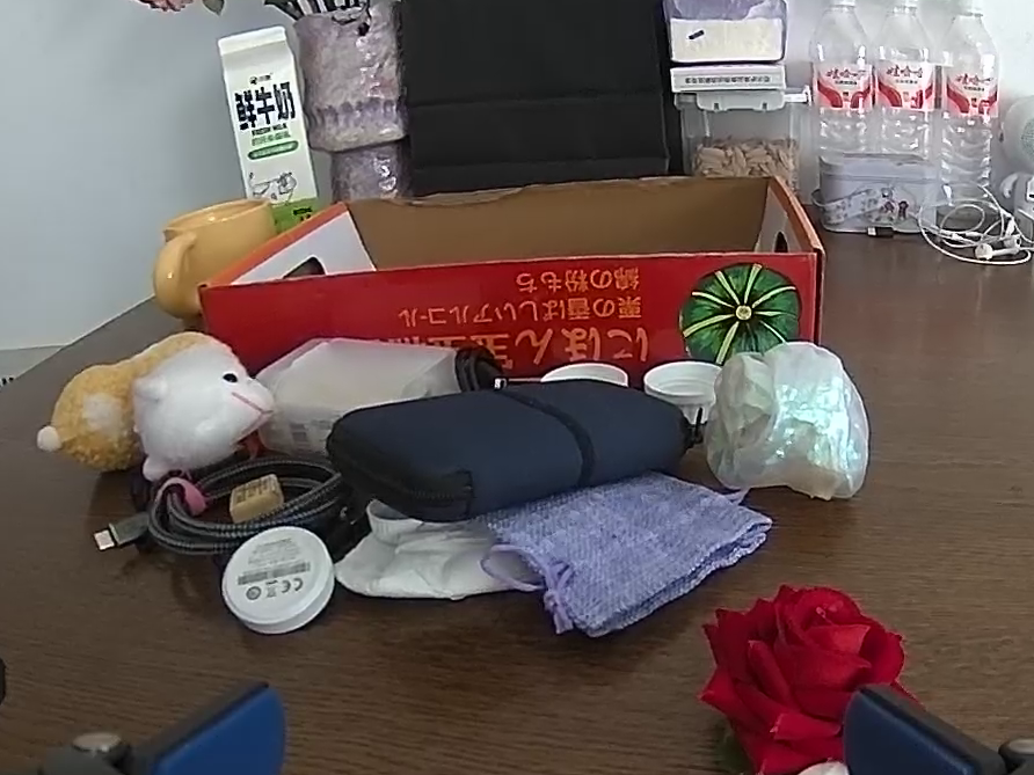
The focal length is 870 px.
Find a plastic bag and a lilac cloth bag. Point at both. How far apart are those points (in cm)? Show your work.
Plastic bag: at (787, 422), depth ≈ 30.0 cm
Lilac cloth bag: at (613, 553), depth ≈ 27.9 cm
Gap in the image plane ≈ 7.7 cm
Depth gap = 30.0 - 27.9 = 2.1 cm
Distance = √(gap in the image plane² + depth gap²) = √(7.7² + 2.1²) = 8.0 cm
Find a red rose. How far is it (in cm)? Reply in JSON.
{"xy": [794, 657], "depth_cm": 20.8}
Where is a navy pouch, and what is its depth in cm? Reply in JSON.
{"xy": [446, 459], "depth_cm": 27.0}
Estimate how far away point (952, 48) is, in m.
0.685
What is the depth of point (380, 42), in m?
0.751
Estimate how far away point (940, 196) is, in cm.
68.7
